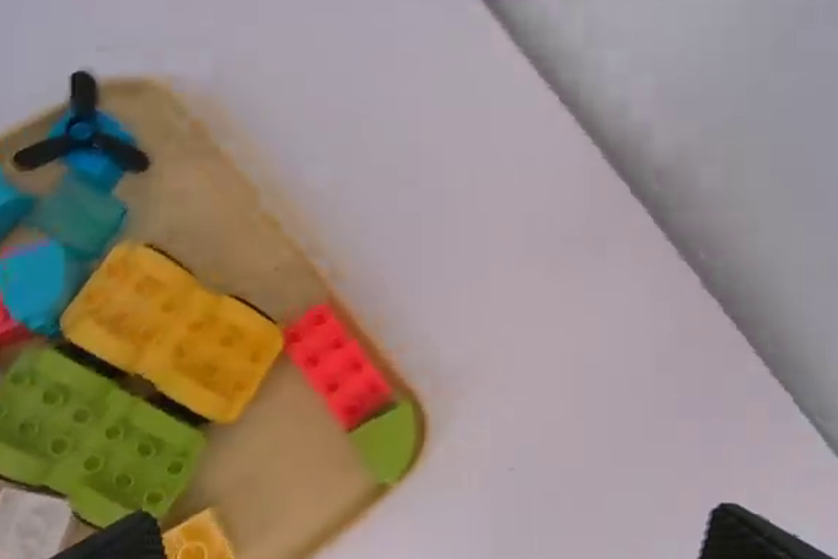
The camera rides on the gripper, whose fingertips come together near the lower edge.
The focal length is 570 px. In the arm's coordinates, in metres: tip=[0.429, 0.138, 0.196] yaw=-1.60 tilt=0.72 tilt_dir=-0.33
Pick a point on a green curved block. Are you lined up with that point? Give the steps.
Green curved block: at (387, 440)
Where the gripper would land if it went straight down: (333, 487)
Offset right in the picture ≈ 0.023 m
Offset up in the picture ≈ 0.024 m
Picture right, in the arm's axes = (cos(yaw), sin(yaw)) = (cos(-1.60), sin(-1.60)) = (-0.029, -1.000)
Picture up, in the arm's axes = (-sin(yaw), cos(yaw)) = (1.000, -0.029)
Move = offset right · picture right + offset up · picture up = 0.023 · (-0.029, -1.000) + 0.024 · (1.000, -0.029) = (0.023, -0.024) m
Target = tip + move = (0.429, 0.138) + (0.023, -0.024) = (0.452, 0.114) m
Length of the move = √(0.023² + (-0.024)²) = 0.033 m
Lined up (within 0.02 m)? 0.033 ≥ 0.02, so no
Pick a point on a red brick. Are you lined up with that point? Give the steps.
Red brick: at (337, 366)
Where the gripper would land if it went straight down: (333, 487)
Offset right in the picture ≈ -0.002 m
Offset up in the picture ≈ 0.063 m
Picture right, in the arm's axes = (cos(yaw), sin(yaw)) = (cos(-1.60), sin(-1.60)) = (-0.029, -1.000)
Picture up, in the arm's axes = (-sin(yaw), cos(yaw)) = (1.000, -0.029)
Move = offset right · picture right + offset up · picture up = -0.002 · (-0.029, -1.000) + 0.063 · (1.000, -0.029) = (0.063, 0.000) m
Target = tip + move = (0.429, 0.138) + (0.063, 0.000) = (0.492, 0.138) m
Length of the move = √(0.063² + 0.000²) = 0.063 m
Lined up (within 0.02 m)? 0.063 ≥ 0.02, so no
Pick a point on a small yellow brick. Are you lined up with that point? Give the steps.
Small yellow brick: at (198, 558)
Where the gripper would land if it went straight down: (333, 487)
Offset right in the picture ≈ -0.064 m
Offset up in the picture ≈ -0.031 m
Picture right, in the arm's axes = (cos(yaw), sin(yaw)) = (cos(-1.60), sin(-1.60)) = (-0.029, -1.000)
Picture up, in the arm's axes = (-sin(yaw), cos(yaw)) = (1.000, -0.029)
Move = offset right · picture right + offset up · picture up = -0.064 · (-0.029, -1.000) + (-0.031) · (1.000, -0.029) = (-0.029, 0.065) m
Target = tip + move = (0.429, 0.138) + (-0.029, 0.065) = (0.400, 0.203) m
Length of the move = √((-0.029)² + 0.065²) = 0.071 m
Lined up (within 0.02 m)? 0.071 ≥ 0.02, so no
